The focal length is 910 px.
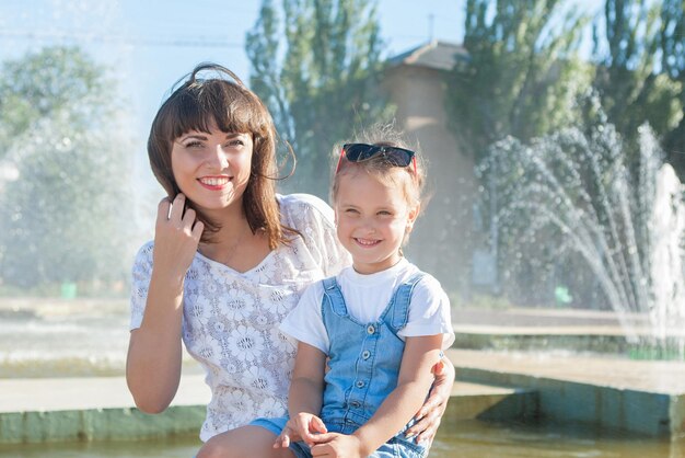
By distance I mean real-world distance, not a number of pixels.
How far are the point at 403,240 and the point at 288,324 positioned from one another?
30 cm

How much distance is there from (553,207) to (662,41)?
4.48m

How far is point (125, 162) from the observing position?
1820 cm

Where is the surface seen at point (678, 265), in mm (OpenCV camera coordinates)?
(4824, 526, 13102)

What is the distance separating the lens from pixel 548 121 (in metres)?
21.3

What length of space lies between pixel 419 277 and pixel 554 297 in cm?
2032

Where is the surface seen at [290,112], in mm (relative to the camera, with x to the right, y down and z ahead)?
(-1291, -2895, 22703)

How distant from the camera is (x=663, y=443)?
12.2ft

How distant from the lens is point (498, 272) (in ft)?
71.3

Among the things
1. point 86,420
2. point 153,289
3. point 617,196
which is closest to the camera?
point 153,289

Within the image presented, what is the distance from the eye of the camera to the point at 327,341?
74.3 inches

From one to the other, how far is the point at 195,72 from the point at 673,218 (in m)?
16.1

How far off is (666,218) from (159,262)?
1440 cm

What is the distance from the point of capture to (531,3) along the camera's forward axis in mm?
21531

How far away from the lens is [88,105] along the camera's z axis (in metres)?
23.3

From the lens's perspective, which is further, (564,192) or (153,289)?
(564,192)

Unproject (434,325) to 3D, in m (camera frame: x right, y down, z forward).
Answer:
(0.18, 0.19, 1.78)

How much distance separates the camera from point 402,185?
6.03 feet

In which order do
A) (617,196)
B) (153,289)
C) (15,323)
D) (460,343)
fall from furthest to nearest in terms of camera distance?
1. (617,196)
2. (15,323)
3. (460,343)
4. (153,289)

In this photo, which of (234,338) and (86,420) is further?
(86,420)

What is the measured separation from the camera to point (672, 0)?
1984cm

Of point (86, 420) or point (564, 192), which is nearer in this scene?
point (86, 420)

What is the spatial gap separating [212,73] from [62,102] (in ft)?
77.3
